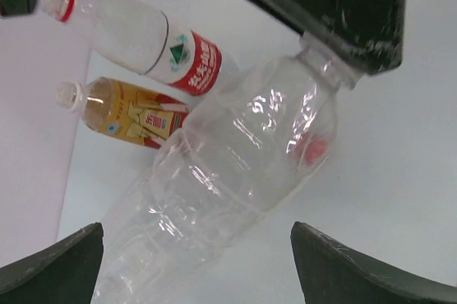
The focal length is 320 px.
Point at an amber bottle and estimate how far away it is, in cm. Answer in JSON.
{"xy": [129, 112], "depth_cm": 36.5}
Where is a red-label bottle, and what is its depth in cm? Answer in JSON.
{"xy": [174, 50], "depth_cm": 31.9}
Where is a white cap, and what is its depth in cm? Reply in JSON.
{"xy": [67, 93], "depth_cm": 33.8}
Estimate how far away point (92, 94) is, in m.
0.35
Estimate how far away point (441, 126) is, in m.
0.26
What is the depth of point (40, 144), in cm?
69.1
